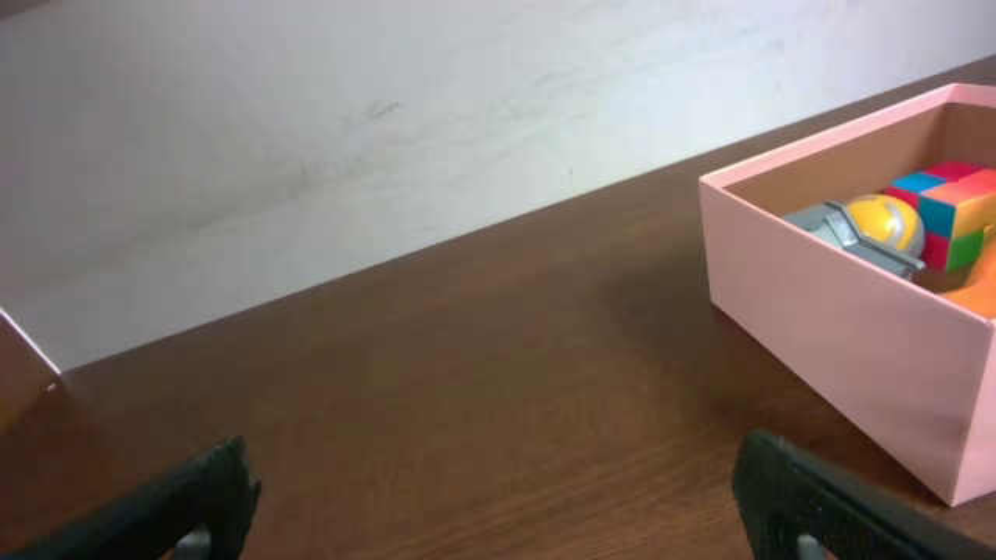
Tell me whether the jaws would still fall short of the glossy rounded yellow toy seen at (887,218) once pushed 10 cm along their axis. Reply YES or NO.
YES
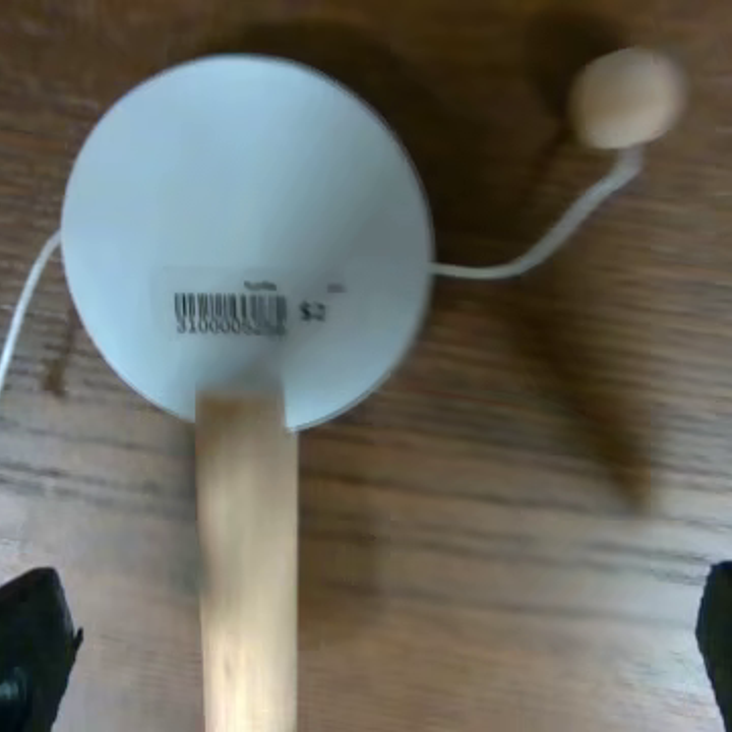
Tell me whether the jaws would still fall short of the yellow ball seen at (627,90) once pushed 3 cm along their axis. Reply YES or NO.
NO
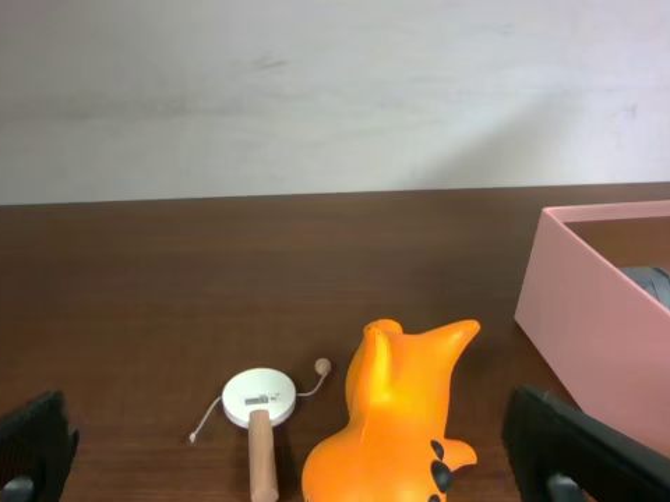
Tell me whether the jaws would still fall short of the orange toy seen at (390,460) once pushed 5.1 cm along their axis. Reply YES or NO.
YES
